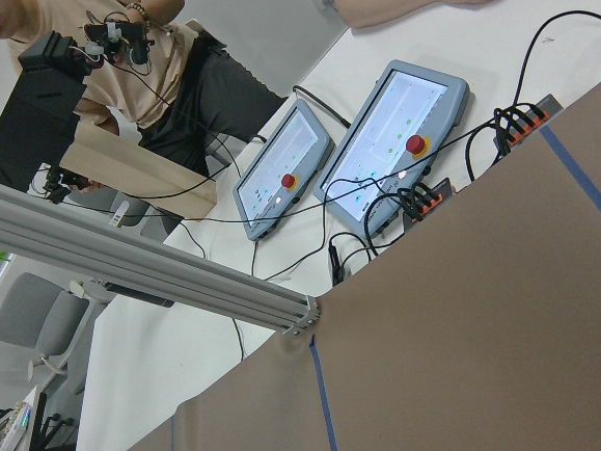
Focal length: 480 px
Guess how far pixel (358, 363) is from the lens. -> 0.603 meters
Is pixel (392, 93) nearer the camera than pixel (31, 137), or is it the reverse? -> pixel (392, 93)
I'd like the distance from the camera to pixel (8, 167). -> 1.169 meters
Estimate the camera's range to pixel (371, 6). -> 0.979 meters
